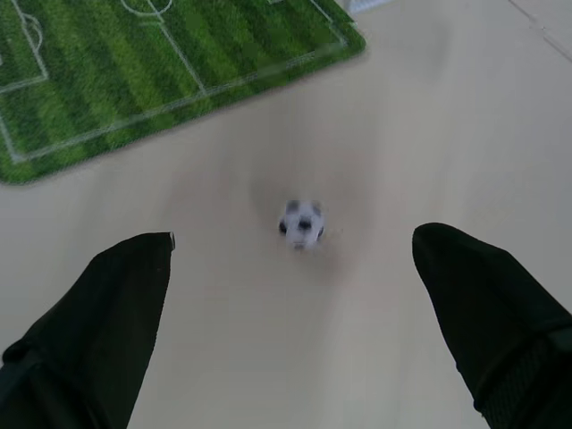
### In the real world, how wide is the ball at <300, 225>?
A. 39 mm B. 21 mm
B.

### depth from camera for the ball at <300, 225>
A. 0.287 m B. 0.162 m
B.

